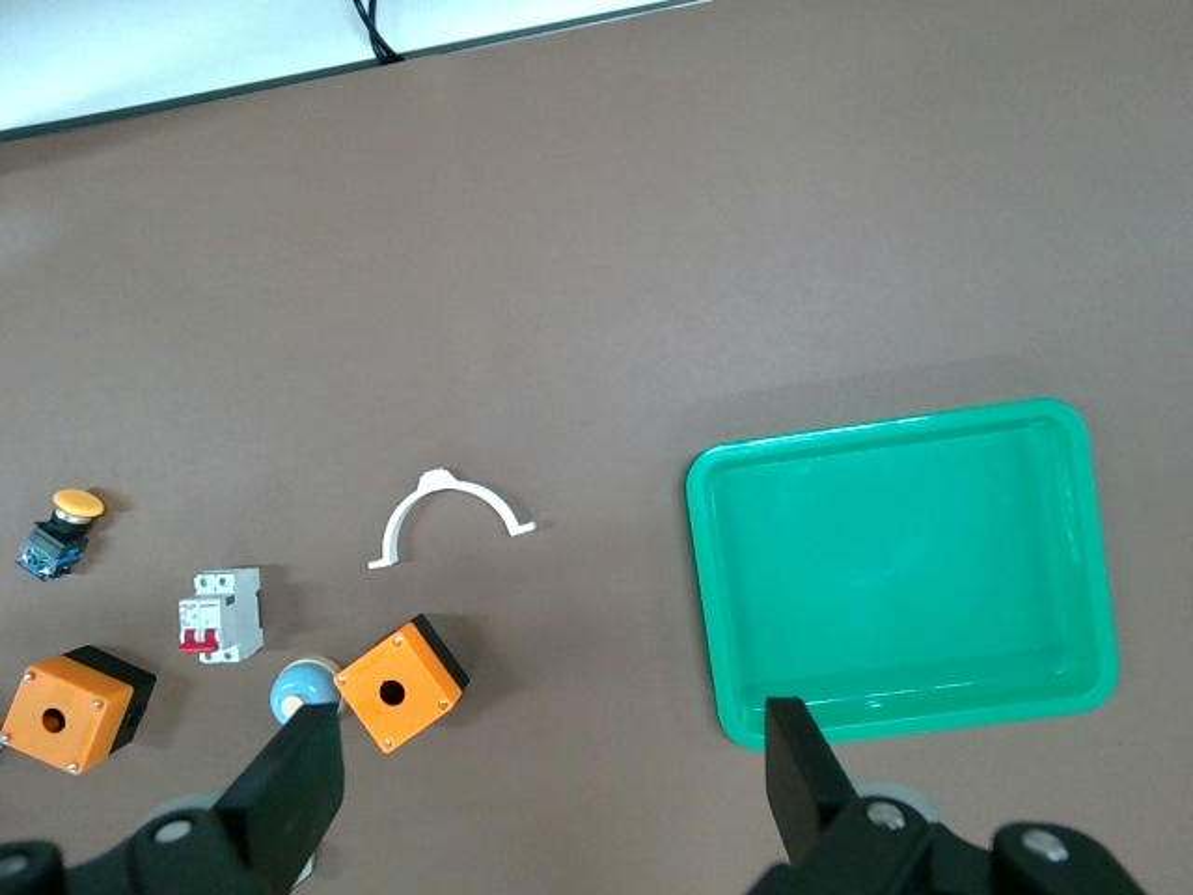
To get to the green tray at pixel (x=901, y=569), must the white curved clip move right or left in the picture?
right
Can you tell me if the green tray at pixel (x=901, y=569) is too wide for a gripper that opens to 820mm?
no
